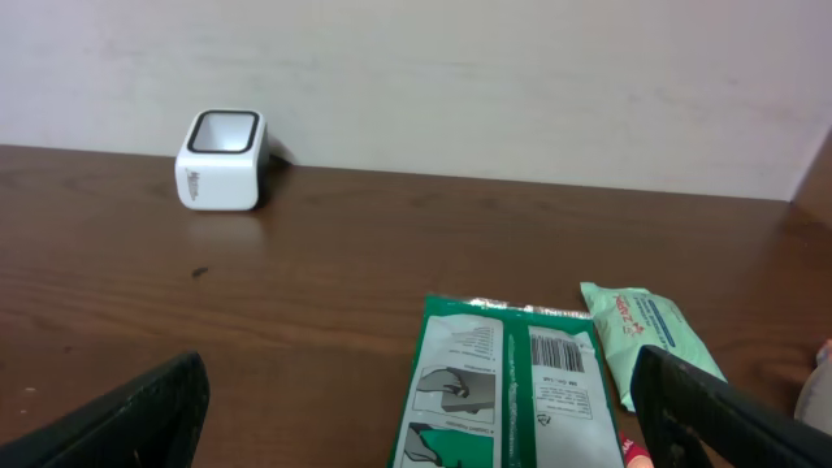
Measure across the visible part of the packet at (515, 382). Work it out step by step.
Actual size ≈ 13.2 cm
Edge pixels: (411, 382), (603, 382)
Size in pixels = 603 - 411 = 192 px
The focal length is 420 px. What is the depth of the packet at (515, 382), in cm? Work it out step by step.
Distance from the camera = focal length · actual size / size in pixels = 420 · 13.2 / 192 = 28.9 cm
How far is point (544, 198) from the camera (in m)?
0.581
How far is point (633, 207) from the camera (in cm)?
57.4
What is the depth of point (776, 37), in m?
0.514
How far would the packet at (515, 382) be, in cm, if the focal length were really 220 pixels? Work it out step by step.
Distance from the camera = focal length · actual size / size in pixels = 220 · 13.2 / 192 = 15.1 cm
